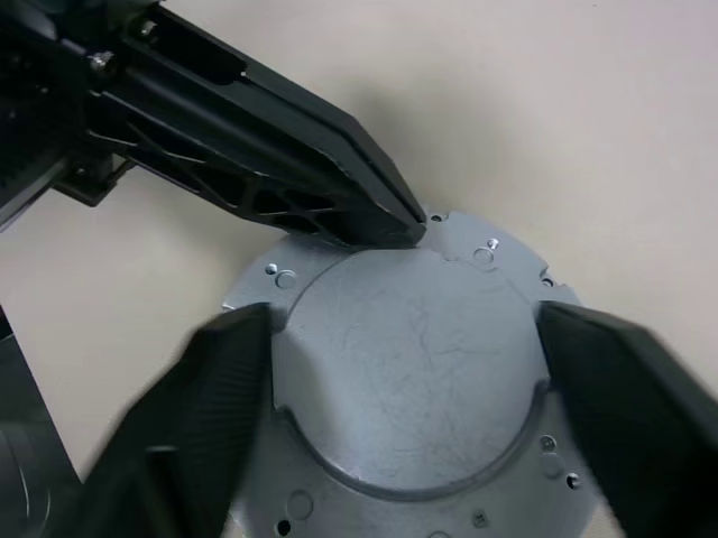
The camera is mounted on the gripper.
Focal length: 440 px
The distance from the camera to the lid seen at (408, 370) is 0.091 metres.
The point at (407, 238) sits 0.102 metres from the camera.
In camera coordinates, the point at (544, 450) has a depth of 0.085 metres.
